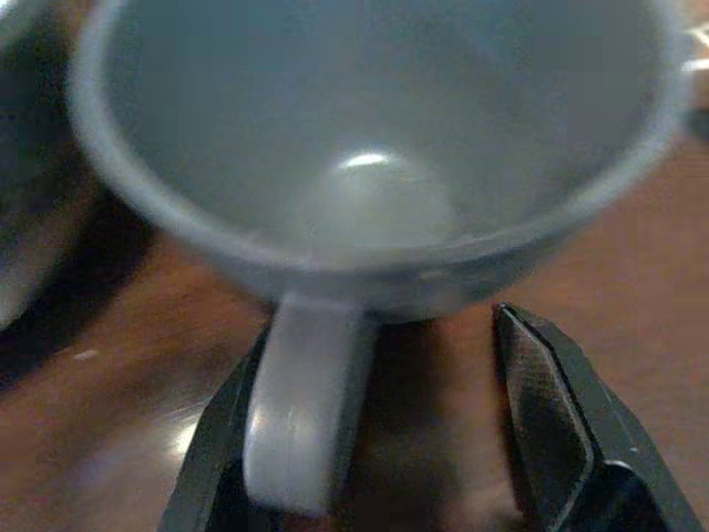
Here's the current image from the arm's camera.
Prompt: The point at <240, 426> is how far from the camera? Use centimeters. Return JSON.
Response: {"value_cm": 7.0}

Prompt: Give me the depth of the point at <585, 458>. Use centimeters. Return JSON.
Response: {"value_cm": 6.9}

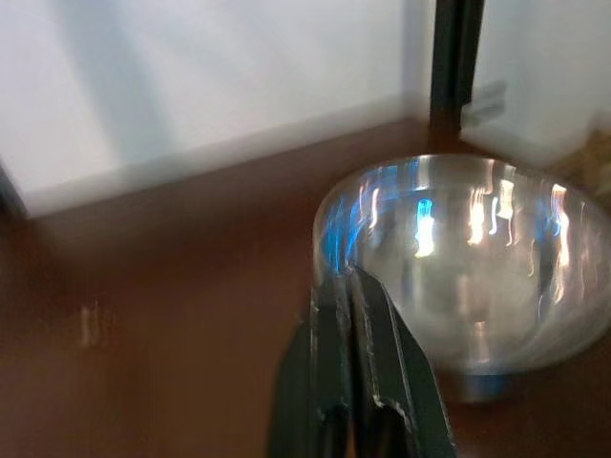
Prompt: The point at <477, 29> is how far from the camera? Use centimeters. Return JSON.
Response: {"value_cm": 73.3}

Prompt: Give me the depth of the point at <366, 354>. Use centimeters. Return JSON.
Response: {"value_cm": 7.3}

